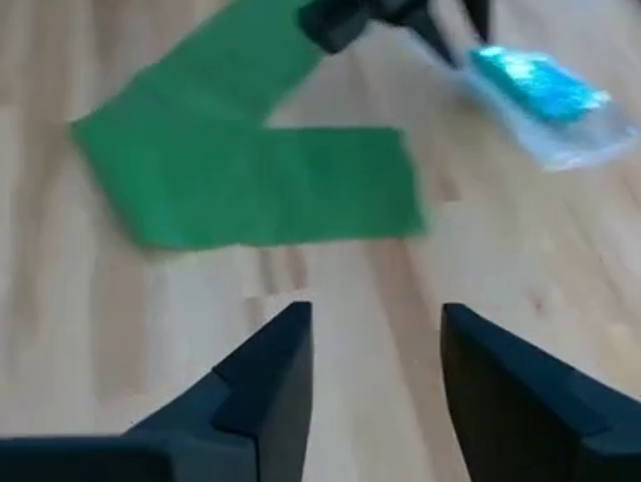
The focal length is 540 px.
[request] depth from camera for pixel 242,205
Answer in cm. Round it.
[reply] 37 cm.
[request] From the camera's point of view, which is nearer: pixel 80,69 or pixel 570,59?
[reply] Pixel 80,69.
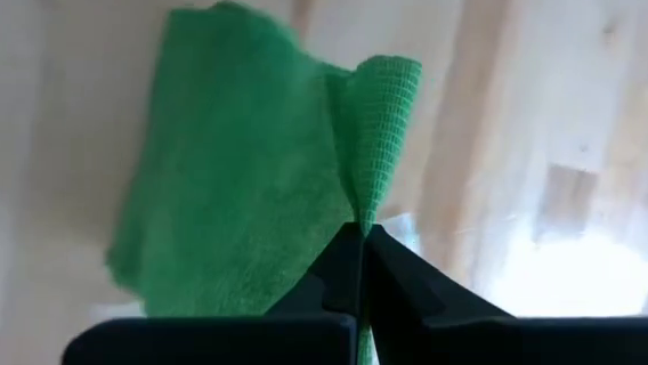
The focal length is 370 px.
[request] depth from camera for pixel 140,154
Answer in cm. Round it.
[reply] 16 cm.
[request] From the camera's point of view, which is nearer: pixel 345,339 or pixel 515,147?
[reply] Pixel 345,339.
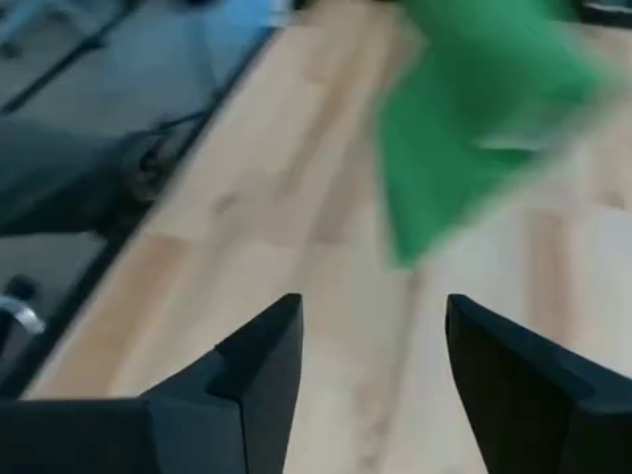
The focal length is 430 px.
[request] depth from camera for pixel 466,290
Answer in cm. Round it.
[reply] 32 cm.
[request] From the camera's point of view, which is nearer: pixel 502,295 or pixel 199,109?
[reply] Pixel 502,295.
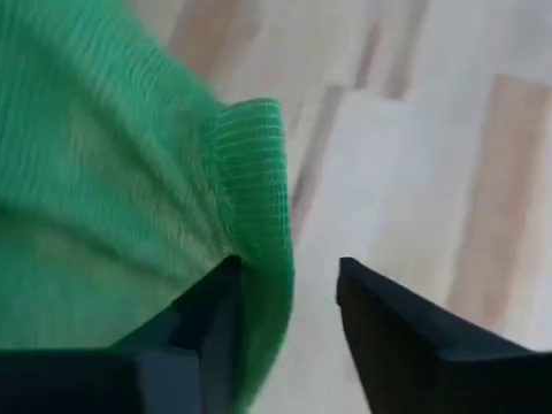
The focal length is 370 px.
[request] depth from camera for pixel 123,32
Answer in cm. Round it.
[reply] 18 cm.
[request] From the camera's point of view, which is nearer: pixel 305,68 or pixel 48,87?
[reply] Pixel 48,87.
